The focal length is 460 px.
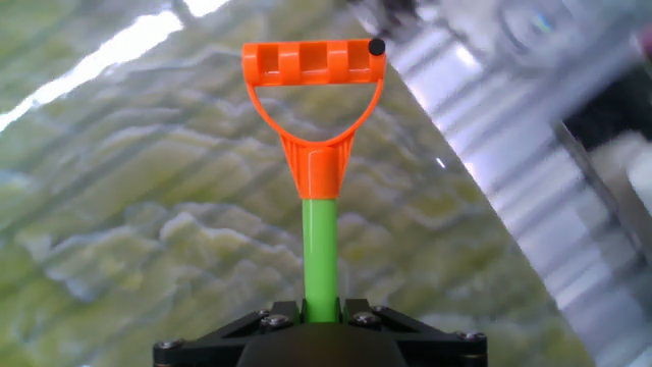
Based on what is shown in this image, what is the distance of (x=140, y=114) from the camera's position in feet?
1.25

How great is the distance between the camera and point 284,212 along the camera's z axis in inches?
15.00

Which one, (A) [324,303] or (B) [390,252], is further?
(B) [390,252]

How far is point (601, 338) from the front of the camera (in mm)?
387

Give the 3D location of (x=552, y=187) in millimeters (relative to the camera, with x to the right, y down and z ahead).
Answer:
(190, 7, 393)

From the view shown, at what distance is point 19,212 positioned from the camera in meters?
0.37

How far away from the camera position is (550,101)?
397 mm

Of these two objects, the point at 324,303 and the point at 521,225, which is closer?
the point at 324,303

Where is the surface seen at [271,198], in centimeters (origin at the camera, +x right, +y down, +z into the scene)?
(-4.8, 1.6, 38.1)

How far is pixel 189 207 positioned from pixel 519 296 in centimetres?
28.2

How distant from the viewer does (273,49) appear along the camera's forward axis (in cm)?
15.1

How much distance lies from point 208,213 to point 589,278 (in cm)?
32.4

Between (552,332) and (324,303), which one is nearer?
(324,303)

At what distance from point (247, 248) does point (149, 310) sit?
3.60 inches

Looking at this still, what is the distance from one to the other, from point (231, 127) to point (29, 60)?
0.17 m

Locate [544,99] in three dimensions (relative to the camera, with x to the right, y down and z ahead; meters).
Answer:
(0.185, -0.069, 0.397)

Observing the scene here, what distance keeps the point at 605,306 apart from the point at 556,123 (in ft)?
0.52

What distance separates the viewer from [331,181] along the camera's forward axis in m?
0.15

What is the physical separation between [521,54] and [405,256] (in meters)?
0.20

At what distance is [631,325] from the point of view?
1.275 ft

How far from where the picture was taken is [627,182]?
0.39 metres
